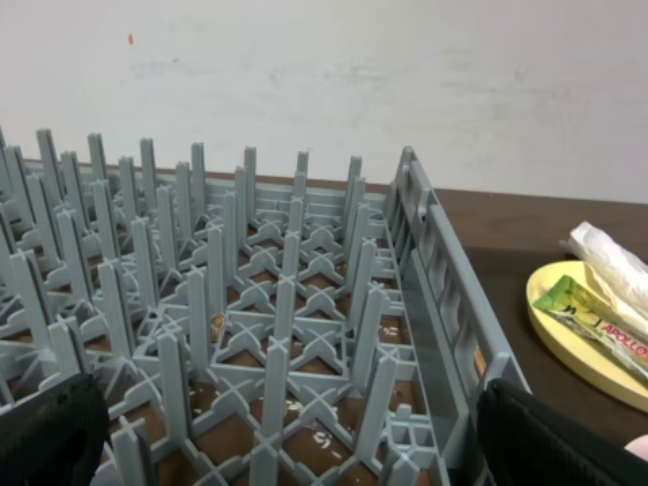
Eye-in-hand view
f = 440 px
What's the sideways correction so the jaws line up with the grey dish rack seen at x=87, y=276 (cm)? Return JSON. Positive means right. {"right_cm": -16.1}
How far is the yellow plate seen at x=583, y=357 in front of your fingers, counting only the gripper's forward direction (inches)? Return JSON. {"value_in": 7.6}
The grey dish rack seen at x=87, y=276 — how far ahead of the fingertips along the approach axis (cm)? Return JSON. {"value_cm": 22.5}
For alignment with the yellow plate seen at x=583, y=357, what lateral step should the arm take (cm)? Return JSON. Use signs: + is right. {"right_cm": 22.5}
